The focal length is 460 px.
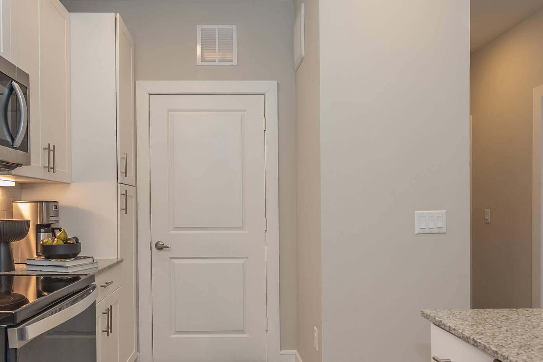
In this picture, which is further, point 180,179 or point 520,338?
point 180,179

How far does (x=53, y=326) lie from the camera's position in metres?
1.49

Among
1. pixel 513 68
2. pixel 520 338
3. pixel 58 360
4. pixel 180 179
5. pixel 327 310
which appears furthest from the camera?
pixel 513 68

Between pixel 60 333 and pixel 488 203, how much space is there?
387 cm

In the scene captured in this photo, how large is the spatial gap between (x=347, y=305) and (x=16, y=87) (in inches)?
75.0

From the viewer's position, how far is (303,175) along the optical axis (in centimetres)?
306

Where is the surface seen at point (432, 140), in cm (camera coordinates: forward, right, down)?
(253, 85, -21)

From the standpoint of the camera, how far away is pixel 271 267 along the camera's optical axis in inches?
132

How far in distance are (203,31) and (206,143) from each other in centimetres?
81

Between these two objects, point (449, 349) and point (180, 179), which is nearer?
point (449, 349)

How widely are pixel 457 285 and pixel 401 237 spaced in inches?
15.7

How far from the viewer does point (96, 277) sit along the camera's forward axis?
2.30 meters

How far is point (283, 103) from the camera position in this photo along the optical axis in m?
3.43

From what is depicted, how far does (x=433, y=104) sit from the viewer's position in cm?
254

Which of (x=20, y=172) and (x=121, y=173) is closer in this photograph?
(x=20, y=172)

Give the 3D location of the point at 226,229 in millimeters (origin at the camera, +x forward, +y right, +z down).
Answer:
(3347, -339, 364)

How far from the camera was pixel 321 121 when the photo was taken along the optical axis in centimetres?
248

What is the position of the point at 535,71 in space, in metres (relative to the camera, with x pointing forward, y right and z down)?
(3.68, 1.98, -0.81)

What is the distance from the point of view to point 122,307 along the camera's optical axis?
280 centimetres

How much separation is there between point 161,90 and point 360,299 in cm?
202

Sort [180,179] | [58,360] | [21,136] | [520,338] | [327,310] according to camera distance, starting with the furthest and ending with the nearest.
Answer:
1. [180,179]
2. [327,310]
3. [21,136]
4. [58,360]
5. [520,338]

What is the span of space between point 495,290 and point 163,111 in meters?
3.21

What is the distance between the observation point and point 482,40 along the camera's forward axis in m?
4.39
